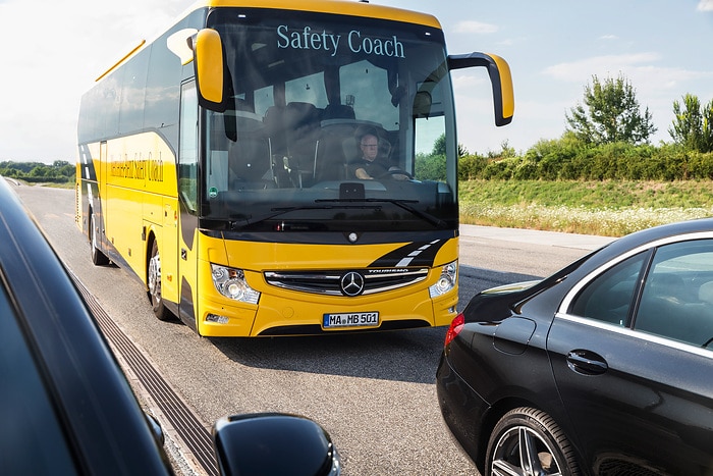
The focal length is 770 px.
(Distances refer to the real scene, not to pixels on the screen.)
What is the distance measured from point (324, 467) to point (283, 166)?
5.44 metres

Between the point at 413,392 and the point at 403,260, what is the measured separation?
1487 millimetres

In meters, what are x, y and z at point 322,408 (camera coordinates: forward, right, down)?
(5.60, -0.25, 1.24)

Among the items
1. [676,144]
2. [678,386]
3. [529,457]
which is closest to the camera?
[678,386]

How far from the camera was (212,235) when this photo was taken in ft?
22.0

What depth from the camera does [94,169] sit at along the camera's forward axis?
1393 cm

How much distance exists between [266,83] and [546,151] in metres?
52.6

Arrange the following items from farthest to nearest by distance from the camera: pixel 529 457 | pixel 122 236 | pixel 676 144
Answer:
pixel 676 144
pixel 122 236
pixel 529 457

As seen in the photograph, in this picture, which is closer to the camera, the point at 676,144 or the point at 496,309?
the point at 496,309

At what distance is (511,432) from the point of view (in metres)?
3.53

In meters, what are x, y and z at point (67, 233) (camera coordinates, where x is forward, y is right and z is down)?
(20.00, -7.51, -0.11)

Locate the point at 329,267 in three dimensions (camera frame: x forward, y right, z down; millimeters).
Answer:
(6848, -240, 263)

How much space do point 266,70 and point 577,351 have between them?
4.55 m

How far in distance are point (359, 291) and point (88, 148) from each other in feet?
31.4

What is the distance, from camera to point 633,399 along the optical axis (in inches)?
114

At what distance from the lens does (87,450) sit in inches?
46.6

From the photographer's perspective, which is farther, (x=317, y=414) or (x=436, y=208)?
(x=436, y=208)

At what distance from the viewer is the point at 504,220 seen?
101ft

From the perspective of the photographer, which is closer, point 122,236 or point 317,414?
point 317,414

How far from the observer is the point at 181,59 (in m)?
7.68

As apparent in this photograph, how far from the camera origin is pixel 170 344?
7.70m

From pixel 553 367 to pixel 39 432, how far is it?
2493 millimetres

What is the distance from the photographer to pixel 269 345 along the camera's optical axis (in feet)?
25.3
